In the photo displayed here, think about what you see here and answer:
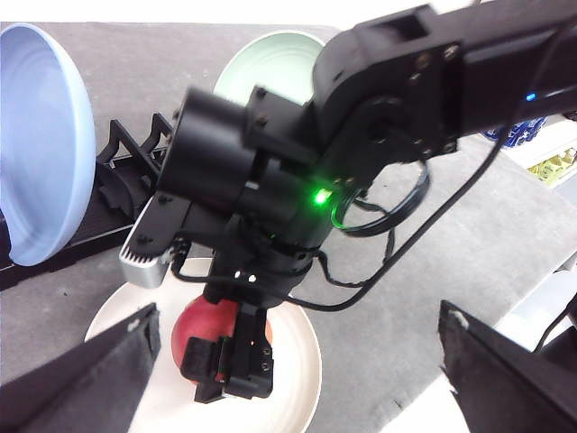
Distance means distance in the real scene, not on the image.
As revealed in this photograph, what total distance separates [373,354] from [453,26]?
35.1 cm

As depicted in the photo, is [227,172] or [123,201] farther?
[123,201]

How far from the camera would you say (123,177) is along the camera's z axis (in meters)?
0.48

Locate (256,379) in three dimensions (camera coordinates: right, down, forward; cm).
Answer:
(-2.8, 10.5, 26.5)

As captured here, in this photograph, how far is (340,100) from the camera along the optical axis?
183mm

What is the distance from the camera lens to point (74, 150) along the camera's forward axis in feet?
0.96

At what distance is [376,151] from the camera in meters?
0.20

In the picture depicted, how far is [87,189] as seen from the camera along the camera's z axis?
31.1 centimetres

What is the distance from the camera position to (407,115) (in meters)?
0.19

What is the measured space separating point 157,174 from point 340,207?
10.04 inches

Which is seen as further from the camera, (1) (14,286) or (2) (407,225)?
(2) (407,225)

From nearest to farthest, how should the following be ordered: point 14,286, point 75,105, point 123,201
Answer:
point 75,105 → point 14,286 → point 123,201

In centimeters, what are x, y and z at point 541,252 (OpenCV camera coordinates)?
(39.2, 5.9, 67.0)

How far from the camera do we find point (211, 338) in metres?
0.30

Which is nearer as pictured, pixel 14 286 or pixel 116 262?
pixel 14 286

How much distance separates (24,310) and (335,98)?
342 millimetres

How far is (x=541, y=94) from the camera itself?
0.18 meters

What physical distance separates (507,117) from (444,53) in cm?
4.8

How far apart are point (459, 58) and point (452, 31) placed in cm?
1.2

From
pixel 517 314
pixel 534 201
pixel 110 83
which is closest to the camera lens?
pixel 517 314

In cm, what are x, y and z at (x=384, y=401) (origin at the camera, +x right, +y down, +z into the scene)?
(8.3, 18.4, 40.8)

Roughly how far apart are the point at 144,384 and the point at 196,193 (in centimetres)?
11.8

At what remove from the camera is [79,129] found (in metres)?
0.29
